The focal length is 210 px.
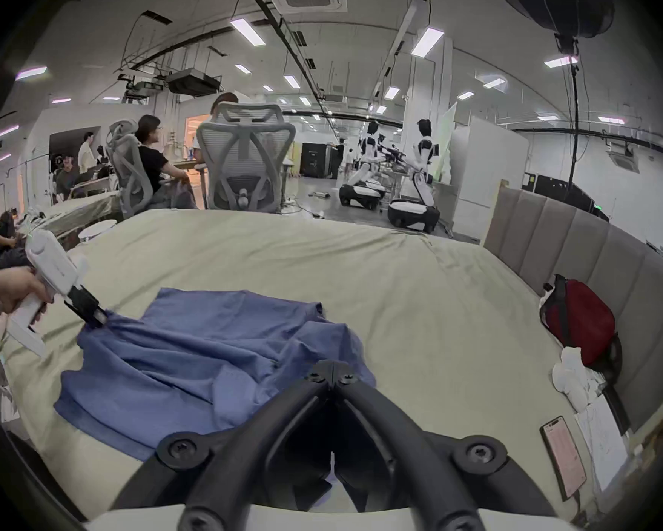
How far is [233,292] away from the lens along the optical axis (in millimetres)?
420

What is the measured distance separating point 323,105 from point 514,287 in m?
7.951

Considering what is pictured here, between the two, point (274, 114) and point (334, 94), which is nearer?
point (274, 114)

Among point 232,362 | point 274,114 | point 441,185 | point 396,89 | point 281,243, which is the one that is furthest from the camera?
point 396,89

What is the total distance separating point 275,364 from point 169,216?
1.041 m

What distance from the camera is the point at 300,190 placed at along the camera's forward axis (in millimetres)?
4600

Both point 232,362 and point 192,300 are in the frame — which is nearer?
point 232,362

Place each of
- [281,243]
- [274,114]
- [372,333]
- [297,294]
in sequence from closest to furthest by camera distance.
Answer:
[372,333], [297,294], [281,243], [274,114]

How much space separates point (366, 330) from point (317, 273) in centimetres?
21.3

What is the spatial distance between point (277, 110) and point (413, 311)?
3.481 ft

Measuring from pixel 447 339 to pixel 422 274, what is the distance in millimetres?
258

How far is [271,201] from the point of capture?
1237 mm

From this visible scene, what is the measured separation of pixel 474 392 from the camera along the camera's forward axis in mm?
255

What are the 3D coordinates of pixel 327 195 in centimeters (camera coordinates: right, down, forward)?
(-9.0, -139.7, 413.6)

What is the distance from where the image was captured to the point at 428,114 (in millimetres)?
4235

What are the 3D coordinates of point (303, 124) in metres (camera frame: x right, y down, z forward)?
(-0.983, -4.809, 6.295)

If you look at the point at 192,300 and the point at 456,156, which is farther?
the point at 456,156

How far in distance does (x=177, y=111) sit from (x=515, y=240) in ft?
27.841

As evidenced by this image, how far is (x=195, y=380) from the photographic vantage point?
231 millimetres

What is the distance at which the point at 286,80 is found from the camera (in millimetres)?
5170

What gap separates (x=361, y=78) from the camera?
5.230m

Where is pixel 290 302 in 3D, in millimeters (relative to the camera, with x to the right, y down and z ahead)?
(-80, 73, 412)

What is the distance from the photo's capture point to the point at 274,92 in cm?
572.7
